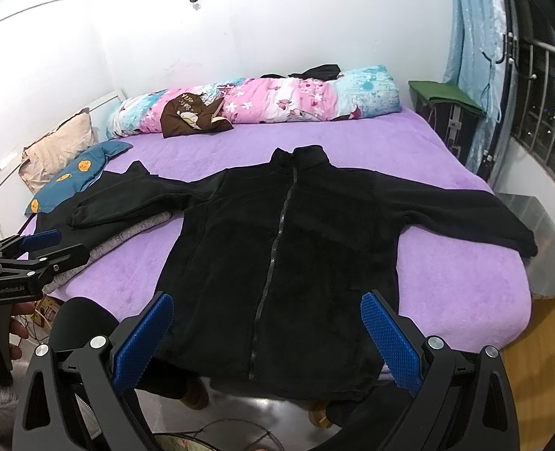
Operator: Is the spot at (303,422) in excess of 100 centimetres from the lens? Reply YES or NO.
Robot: NO
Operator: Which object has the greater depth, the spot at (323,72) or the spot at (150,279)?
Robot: the spot at (323,72)
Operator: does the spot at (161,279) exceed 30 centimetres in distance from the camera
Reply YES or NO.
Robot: YES
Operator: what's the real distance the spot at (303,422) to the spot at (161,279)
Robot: 61.7 centimetres
